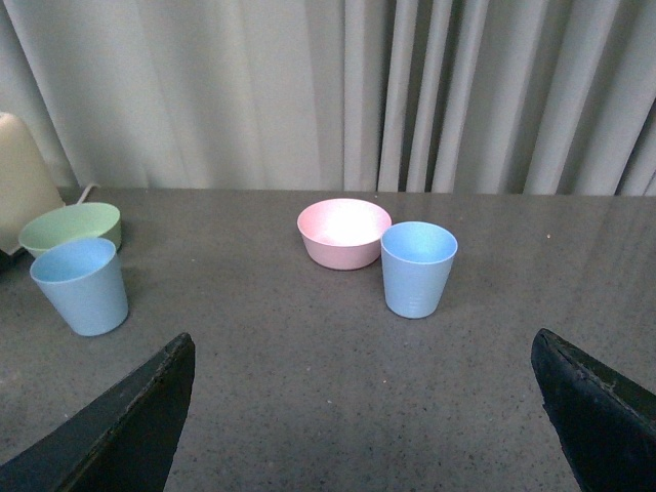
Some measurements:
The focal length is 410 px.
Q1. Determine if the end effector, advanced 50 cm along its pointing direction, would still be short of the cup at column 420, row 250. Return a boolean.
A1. false

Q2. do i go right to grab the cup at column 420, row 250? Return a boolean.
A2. true

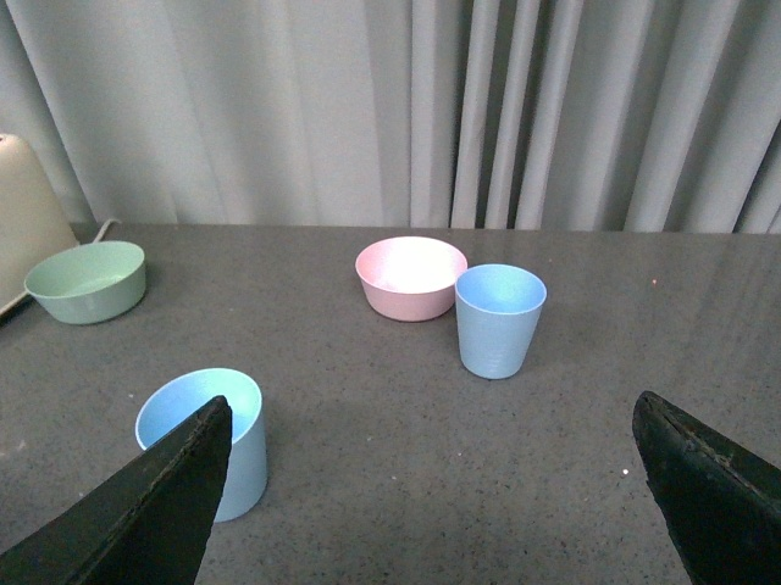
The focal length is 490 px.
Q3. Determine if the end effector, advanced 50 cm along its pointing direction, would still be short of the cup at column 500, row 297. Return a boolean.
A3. false

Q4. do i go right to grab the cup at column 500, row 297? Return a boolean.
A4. true

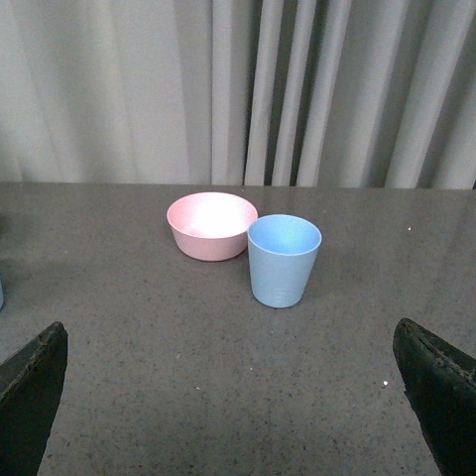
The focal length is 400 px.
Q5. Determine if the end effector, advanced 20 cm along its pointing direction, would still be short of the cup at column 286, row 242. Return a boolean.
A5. true

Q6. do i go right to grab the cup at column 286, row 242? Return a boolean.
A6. true

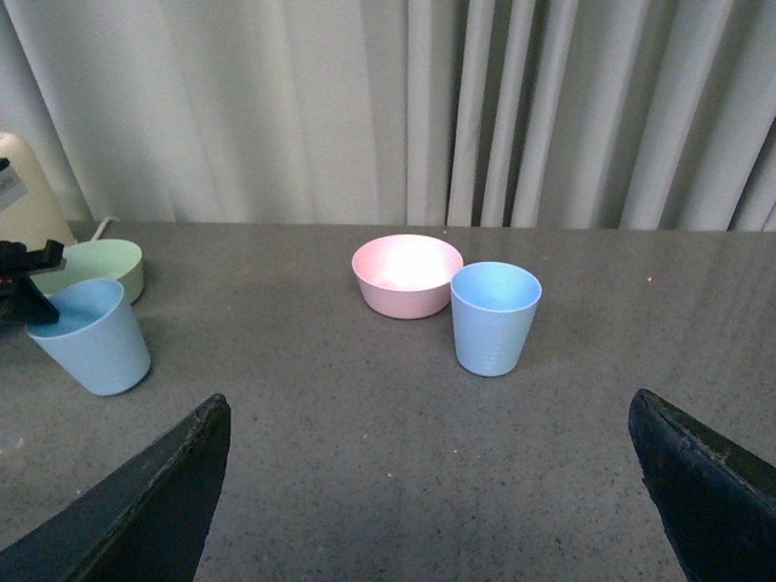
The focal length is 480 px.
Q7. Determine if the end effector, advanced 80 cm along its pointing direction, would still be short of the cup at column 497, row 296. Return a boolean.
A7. false

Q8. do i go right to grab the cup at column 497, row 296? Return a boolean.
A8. true

